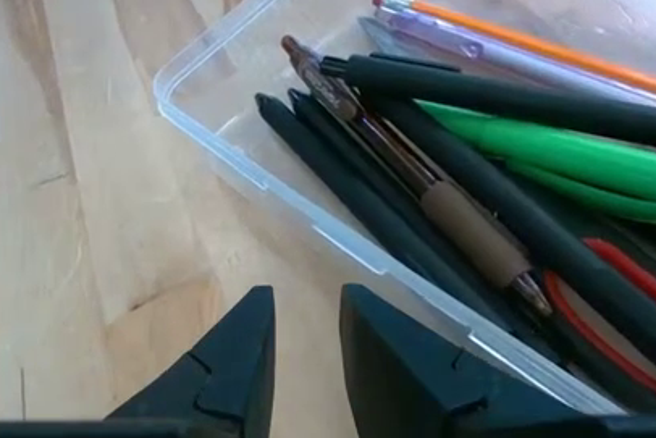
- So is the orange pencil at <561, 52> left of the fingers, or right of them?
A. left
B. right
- B
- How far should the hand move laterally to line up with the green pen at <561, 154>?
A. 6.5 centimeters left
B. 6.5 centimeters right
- B
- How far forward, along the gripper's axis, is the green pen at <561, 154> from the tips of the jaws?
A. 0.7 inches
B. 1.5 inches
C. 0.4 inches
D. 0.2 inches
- B
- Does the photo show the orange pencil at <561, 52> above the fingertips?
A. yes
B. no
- A
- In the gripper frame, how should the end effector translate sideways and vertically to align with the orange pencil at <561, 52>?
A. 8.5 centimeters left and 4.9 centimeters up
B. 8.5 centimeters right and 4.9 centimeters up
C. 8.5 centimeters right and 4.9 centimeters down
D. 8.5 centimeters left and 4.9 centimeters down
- B
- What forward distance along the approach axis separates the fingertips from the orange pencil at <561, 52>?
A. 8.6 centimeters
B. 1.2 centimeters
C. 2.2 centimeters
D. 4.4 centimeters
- A
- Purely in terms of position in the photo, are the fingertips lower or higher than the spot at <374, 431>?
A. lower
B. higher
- B
